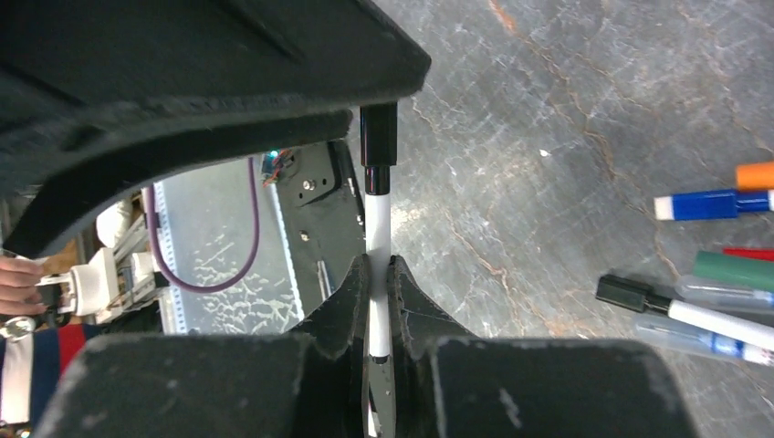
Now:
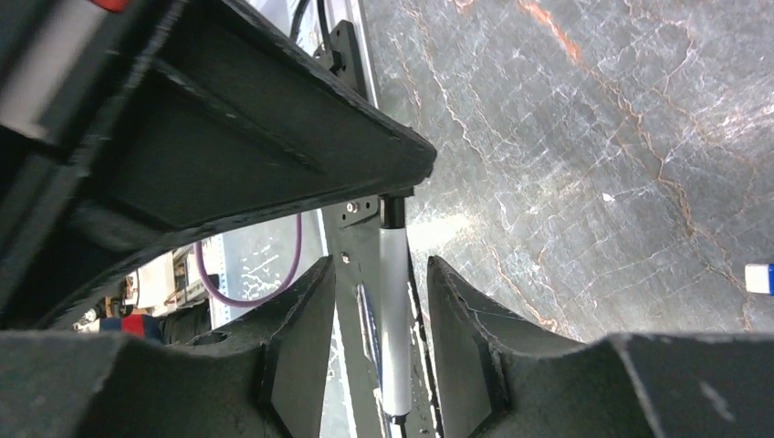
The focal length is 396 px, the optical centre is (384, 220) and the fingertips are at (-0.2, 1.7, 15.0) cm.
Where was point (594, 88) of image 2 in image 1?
[529, 55]
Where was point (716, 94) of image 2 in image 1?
[627, 56]
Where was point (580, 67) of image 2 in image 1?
[516, 38]
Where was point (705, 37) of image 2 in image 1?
[616, 8]
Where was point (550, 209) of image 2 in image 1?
[496, 168]
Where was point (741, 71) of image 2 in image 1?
[645, 36]
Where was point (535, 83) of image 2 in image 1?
[477, 54]
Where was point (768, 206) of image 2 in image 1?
[670, 148]
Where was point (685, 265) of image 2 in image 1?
[609, 206]
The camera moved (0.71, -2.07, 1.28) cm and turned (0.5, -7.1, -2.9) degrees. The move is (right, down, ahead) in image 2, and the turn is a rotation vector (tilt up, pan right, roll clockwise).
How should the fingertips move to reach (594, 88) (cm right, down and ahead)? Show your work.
Same point in image 1: (529, 55)
Lens distortion: small
With the camera's turn undone = (529, 55) rotated by (-0.5, 7.1, 2.9) degrees = (596, 59)
Parallax in y = 59 - 88 = -29 px
Pixels from centre = 59 - 220 = -161 px
Depth = (focal length * move down - pixels from centre * move ahead) / parallax = (396 * (-2.07) - (-161) * 1.28) / (-29) = (-819.72 - (-206.08)) / (-29) = -613.64 / (-29) = 21.2 cm
Right of the camera = (x - centre x) * depth / focal length = (594 - 384) * 21.2 / 396 = 11.2 cm
Down from the camera = (y - centre y) * depth / focal length = (88 - 220) * 21.2 / 396 = -7.1 cm
Offset = (right, down, depth) - fingertips = (11.2, -7.1, 21.2) - (-0.2, 1.7, 15.0) = (11.4, -8.8, 6.2) cm
Would closing now pinch that exact spot? no
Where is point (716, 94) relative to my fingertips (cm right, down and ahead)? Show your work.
Same point in image 1: (627, 56)
Lens distortion: small
With the camera's turn undone = (627, 56) rotated by (-0.5, 7.1, 2.9) degrees = (708, 60)
Parallax in y = 60 - 94 = -34 px
Pixels from centre = 60 - 220 = -160 px
Depth = (focal length * move down - pixels from centre * move ahead) / parallax = (396 * (-2.07) - (-160) * 1.28) / (-34) = (-819.72 - (-204.8)) / (-34) = -614.92 / (-34) = 18.1 cm
Right of the camera: about 15.4 cm
Down from the camera: about -5.8 cm
Offset = (right, down, depth) - fingertips = (15.4, -5.8, 18.1) - (-0.2, 1.7, 15.0) = (15.6, -7.5, 3.1) cm
Would closing now pinch that exact spot? no
